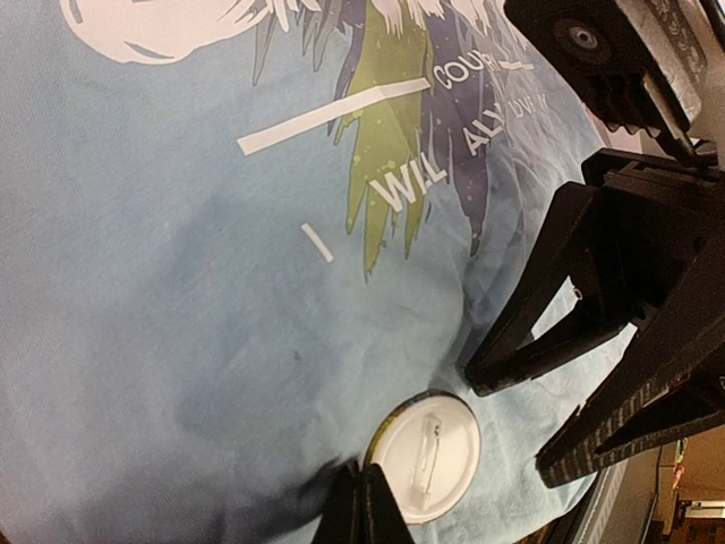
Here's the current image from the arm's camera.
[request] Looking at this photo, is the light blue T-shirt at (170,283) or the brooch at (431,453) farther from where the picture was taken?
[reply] the brooch
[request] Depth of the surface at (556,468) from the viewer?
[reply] 3.1 in
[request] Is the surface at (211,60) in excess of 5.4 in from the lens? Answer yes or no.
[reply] no
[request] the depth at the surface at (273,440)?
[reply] 3.0 in
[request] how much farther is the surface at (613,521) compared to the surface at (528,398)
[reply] 4.9 in
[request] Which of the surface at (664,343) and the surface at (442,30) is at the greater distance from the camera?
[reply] the surface at (442,30)
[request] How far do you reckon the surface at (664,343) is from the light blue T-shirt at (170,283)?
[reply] 4.3 in
